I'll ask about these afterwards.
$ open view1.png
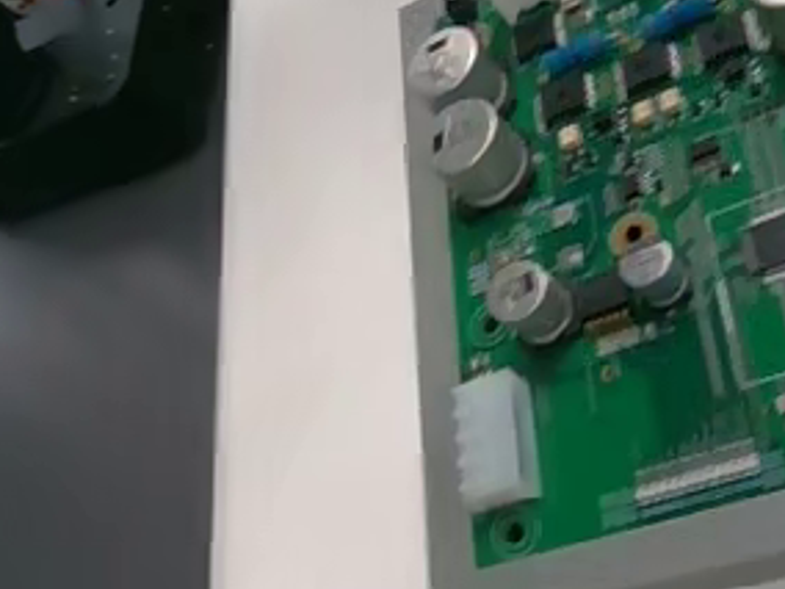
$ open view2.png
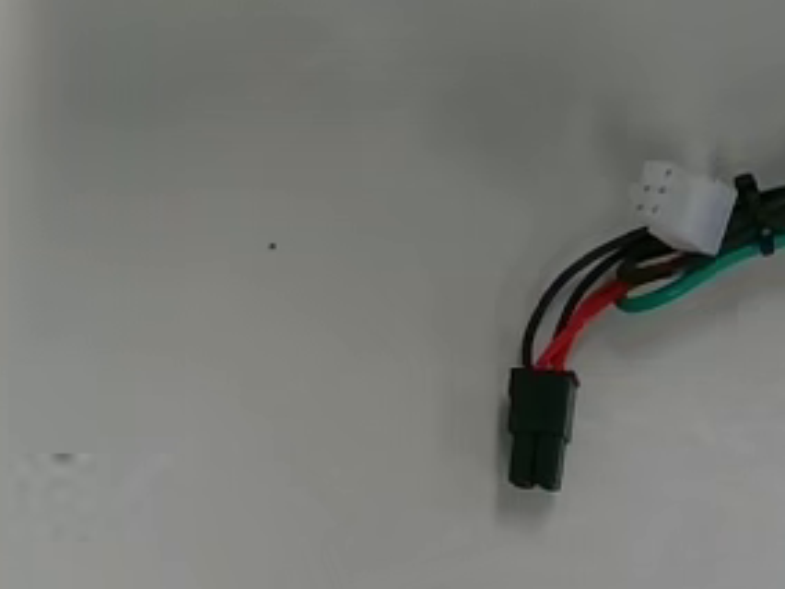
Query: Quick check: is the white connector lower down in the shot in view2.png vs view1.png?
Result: no
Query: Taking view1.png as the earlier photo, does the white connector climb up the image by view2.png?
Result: yes
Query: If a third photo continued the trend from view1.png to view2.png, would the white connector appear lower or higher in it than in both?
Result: higher
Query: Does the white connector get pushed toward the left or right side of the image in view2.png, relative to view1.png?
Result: right
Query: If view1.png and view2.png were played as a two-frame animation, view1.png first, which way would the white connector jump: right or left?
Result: right
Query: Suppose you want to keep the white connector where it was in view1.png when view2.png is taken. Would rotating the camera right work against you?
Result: no
